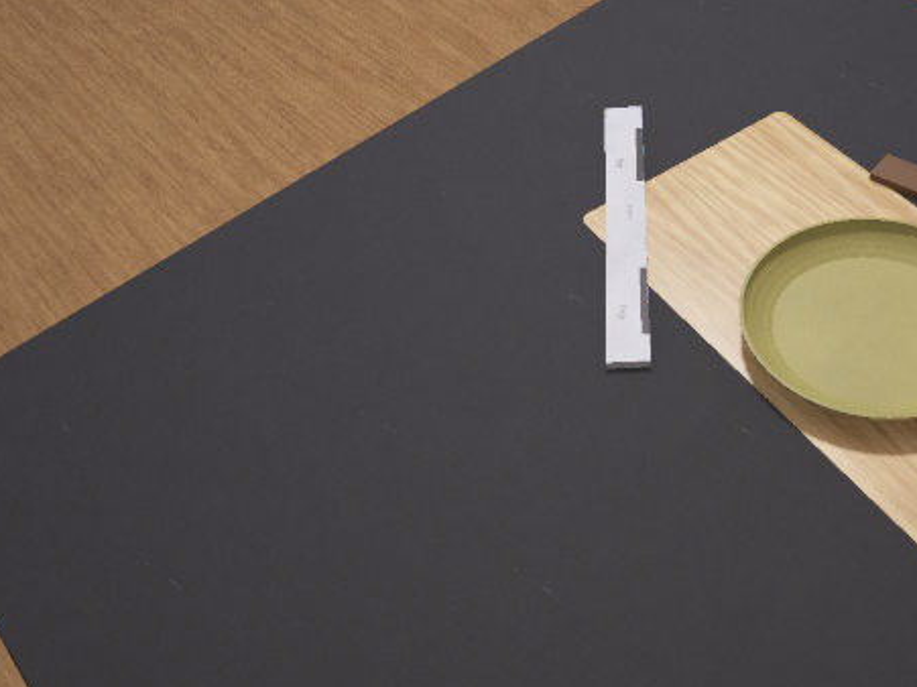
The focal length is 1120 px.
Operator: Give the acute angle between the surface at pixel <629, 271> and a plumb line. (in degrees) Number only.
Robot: 90
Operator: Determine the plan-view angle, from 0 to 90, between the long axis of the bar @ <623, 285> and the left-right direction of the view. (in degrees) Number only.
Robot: 85
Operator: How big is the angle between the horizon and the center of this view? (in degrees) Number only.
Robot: 49
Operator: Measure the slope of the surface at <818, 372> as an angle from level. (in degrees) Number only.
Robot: 0
